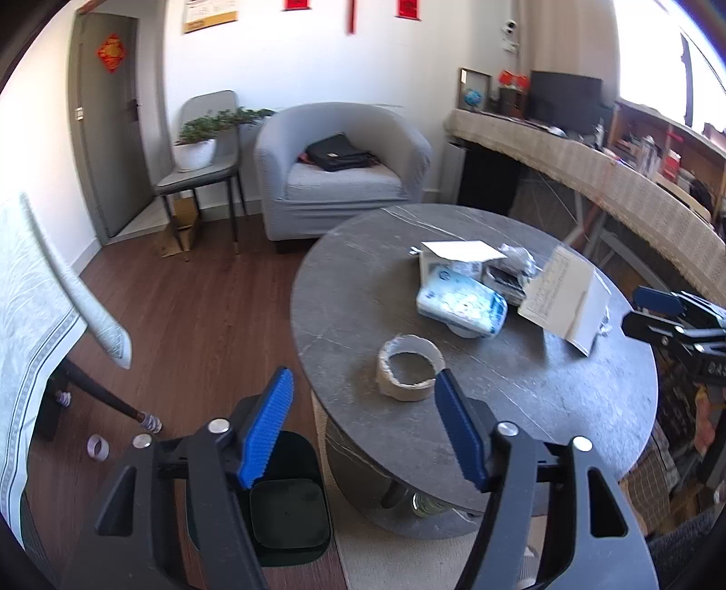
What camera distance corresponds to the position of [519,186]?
1.50 meters

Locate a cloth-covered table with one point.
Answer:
[32,318]

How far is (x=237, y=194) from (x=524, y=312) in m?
1.72

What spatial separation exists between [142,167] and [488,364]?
293.7 centimetres

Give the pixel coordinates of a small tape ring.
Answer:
(98,447)

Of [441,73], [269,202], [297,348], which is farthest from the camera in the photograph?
[441,73]

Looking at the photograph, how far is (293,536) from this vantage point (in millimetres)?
438

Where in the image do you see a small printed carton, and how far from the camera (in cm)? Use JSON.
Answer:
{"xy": [454, 259], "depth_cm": 23.3}

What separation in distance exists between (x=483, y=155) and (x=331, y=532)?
1.77 metres

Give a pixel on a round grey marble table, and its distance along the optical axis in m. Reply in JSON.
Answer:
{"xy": [522, 390], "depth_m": 0.193}

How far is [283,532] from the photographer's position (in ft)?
1.46

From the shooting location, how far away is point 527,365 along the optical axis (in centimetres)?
21.3

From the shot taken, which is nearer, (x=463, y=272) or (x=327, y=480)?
(x=463, y=272)

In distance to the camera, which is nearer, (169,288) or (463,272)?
(463,272)

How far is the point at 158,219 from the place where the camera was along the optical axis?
1.65 meters

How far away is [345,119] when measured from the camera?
1271 mm

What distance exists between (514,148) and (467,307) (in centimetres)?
121.8

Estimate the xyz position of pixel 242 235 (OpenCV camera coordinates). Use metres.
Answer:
(-0.655, -0.364, 1.425)

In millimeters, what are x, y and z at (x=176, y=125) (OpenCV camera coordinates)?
(-1073, -1026, 1118)

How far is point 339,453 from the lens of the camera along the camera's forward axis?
504mm

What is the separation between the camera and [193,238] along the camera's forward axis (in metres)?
1.37

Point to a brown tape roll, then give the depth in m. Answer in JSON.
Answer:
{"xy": [409, 373], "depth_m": 0.209}

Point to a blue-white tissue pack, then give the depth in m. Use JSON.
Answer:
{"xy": [462, 307], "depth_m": 0.226}
